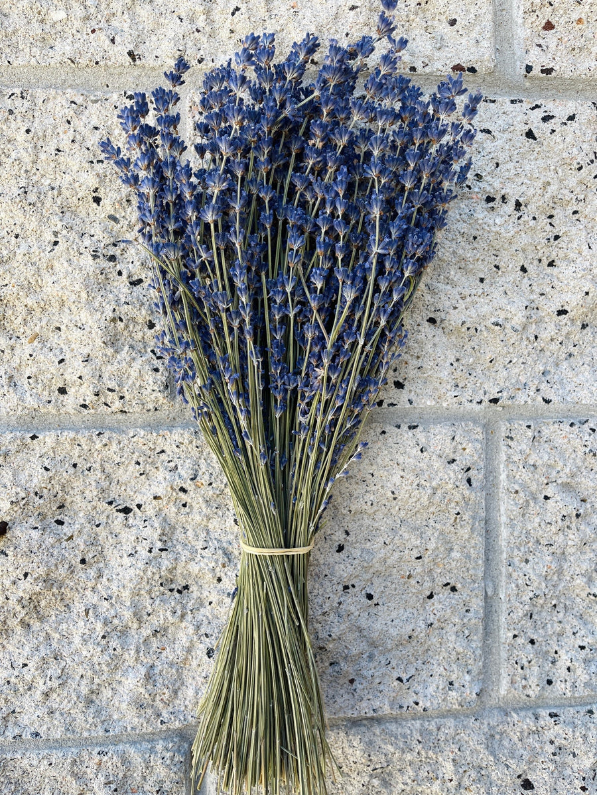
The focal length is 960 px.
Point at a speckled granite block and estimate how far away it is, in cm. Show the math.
Pixel: (402, 574)
Endpoints: (383, 712), (422, 428)
Size in pixels = √((422 - 383)² + (712 - 428)²) = 287 px
Physical size ≈ 16.9 cm
Distance = focal length · physical size / size in pixels = 960 · 16.9 / 287 = 56.5 cm
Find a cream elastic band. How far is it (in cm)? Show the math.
Pixel: (275, 551)
Endpoints: (240, 548), (310, 550)
Size in pixels = √((310 - 240)² + (550 - 548)²) = 70 px
Physical size ≈ 3.7 cm
Distance = focal length · physical size / size in pixels = 960 · 3.7 / 70 = 50.7 cm
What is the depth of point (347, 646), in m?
0.563
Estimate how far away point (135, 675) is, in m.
0.553
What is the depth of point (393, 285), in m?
0.504
